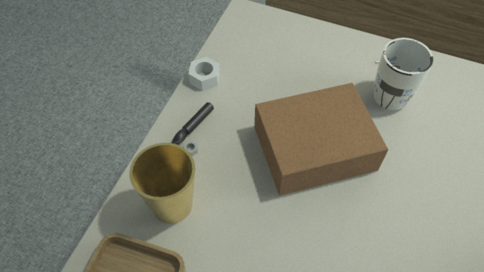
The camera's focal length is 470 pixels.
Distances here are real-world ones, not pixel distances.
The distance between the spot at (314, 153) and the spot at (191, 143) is 15.4 centimetres.
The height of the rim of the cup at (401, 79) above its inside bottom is 7.3 centimetres.
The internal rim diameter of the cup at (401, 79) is 5.4 centimetres.
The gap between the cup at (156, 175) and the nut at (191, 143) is 4.3 centimetres.
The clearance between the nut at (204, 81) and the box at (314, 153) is 8.4 centimetres.
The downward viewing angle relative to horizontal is 56 degrees.
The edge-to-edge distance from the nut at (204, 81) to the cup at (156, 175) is 14.4 centimetres.
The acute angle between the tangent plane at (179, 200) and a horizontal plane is 83 degrees.
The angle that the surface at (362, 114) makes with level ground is 0 degrees.
